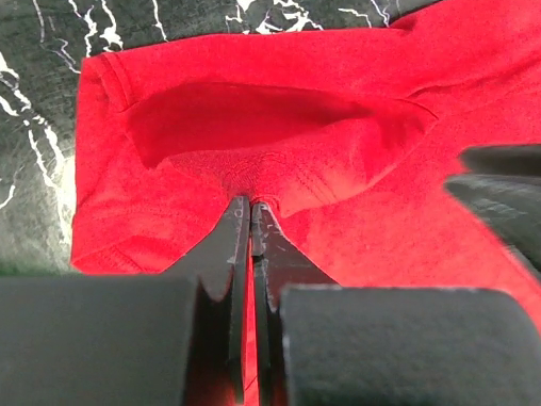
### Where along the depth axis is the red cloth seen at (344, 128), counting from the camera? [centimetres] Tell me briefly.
25.2 centimeters from the camera.

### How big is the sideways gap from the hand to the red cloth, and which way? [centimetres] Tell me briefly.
Looks like 5.4 centimeters to the right.

